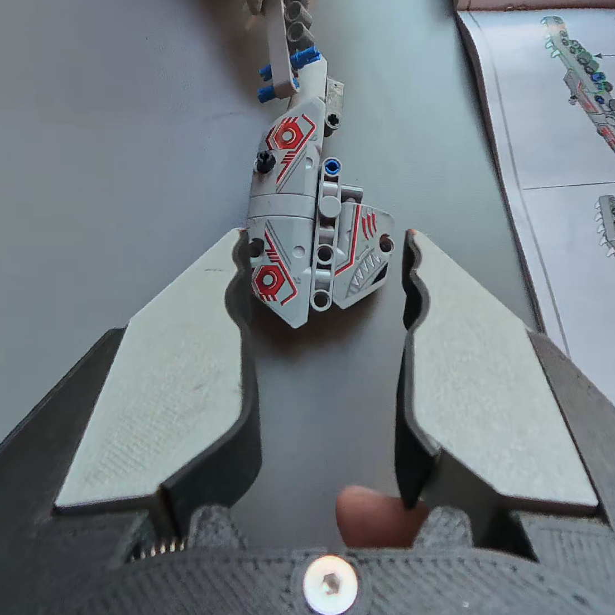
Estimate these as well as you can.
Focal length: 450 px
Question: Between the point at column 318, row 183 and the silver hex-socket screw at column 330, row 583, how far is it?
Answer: roughly 5.0 inches

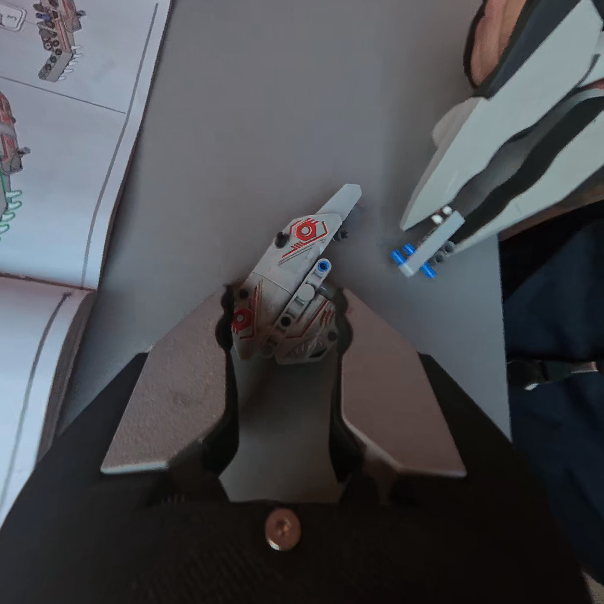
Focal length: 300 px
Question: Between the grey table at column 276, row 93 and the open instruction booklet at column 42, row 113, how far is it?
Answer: roughly 5.1 inches

